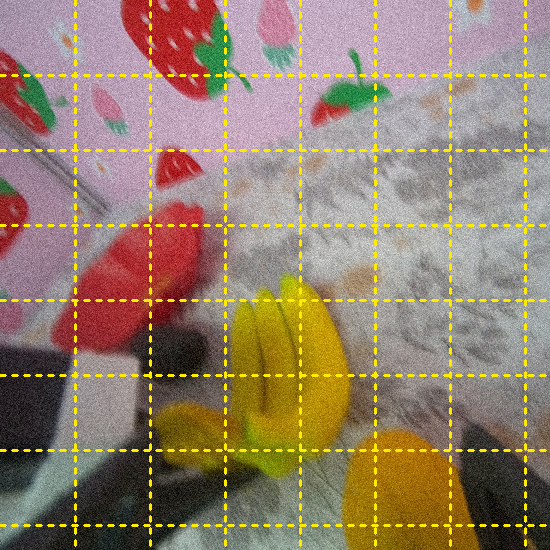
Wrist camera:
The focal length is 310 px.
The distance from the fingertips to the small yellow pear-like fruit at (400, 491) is 6.8 cm.
